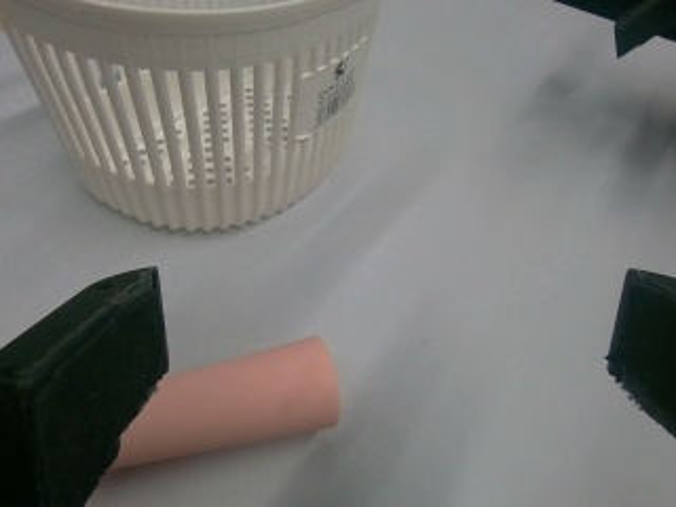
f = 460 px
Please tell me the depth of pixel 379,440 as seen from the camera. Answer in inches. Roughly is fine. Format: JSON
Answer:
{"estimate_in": 6}
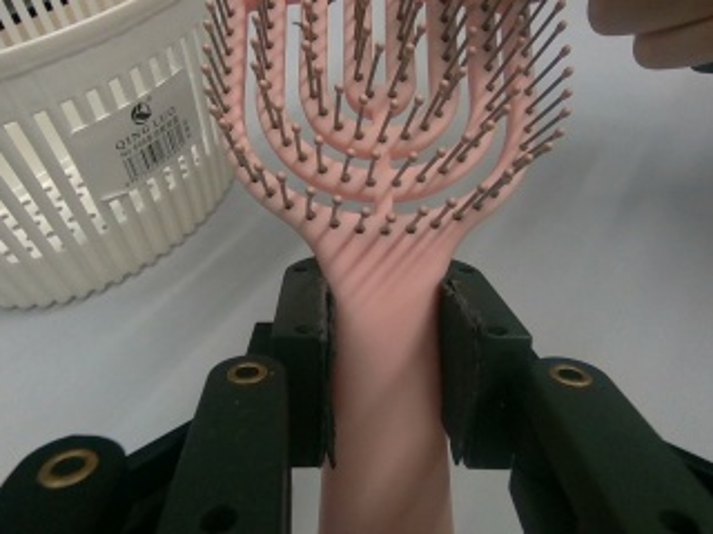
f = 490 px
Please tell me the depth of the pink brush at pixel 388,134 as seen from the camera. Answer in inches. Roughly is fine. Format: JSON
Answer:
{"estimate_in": 3}
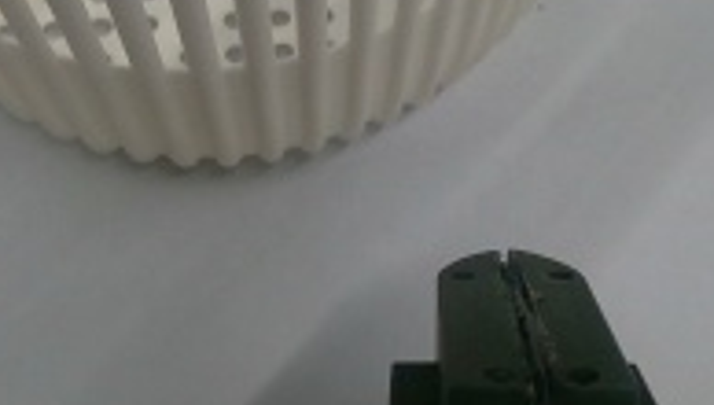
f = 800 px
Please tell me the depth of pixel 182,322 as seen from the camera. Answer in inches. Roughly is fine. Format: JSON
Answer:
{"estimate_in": 5}
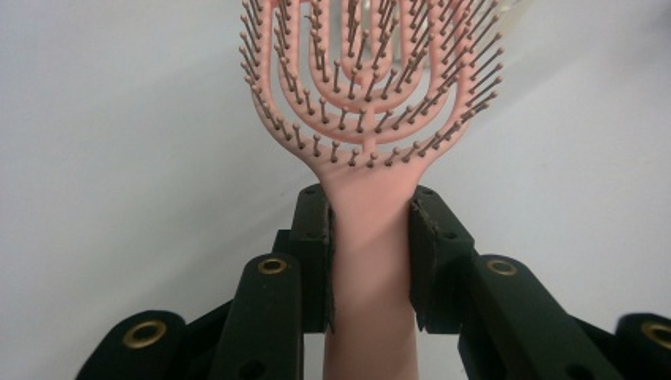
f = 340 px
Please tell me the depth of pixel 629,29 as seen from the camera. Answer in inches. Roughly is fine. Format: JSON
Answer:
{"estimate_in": 11}
